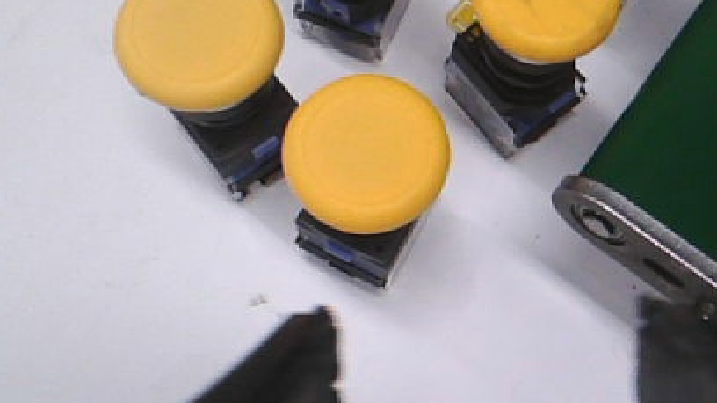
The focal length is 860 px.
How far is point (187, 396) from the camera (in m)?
0.25
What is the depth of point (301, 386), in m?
0.10
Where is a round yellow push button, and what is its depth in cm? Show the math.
Pixel: (197, 36)
Edges: (115, 36), (282, 36)
Size in pixels = 282 - 115 = 167 px
Physical size ≈ 3.8 cm
Distance = focal length × physical size / size in pixels = 860 × 3.8 / 167 = 19.6 cm
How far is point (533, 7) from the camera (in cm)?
21.3
